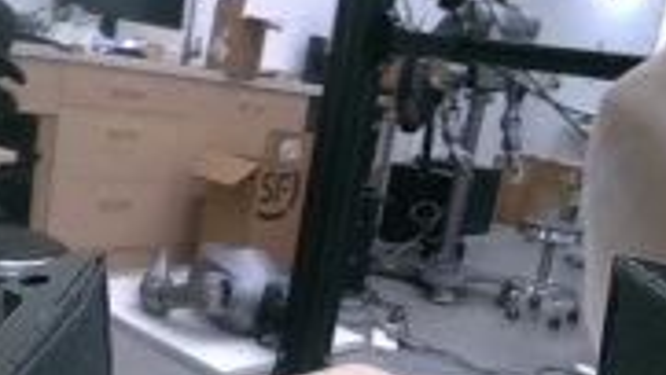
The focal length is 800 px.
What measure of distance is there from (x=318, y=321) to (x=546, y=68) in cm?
63.9

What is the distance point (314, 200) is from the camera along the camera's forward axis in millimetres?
1553

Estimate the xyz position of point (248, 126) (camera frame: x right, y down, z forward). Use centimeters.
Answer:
(-38.4, -26.4, 360.8)

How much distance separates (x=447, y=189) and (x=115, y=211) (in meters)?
1.928

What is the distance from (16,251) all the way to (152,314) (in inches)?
39.79

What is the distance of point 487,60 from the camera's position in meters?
1.355

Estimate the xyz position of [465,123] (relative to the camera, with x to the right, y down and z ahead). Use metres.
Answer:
(0.684, -0.325, 4.292)

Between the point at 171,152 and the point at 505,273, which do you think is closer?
the point at 171,152

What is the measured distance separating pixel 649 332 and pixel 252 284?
2.467 metres

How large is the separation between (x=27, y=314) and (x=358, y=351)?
109.18 inches

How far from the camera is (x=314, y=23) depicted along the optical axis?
4431 millimetres

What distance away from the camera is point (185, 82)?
10.882ft

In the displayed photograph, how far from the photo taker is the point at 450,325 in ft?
10.897

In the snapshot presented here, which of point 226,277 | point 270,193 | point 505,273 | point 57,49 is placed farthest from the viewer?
point 505,273

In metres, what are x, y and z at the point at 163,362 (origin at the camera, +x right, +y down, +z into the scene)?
(-0.527, 0.544, 2.418)

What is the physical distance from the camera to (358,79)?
1.508 m

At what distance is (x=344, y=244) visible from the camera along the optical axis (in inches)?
62.06

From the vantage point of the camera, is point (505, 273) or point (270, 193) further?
point (505, 273)

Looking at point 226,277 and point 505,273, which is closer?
point 226,277

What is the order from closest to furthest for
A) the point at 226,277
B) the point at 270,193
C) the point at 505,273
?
the point at 226,277
the point at 270,193
the point at 505,273

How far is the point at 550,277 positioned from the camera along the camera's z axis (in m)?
4.115

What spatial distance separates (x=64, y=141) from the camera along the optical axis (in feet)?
9.606

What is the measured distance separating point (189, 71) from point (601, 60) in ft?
7.595
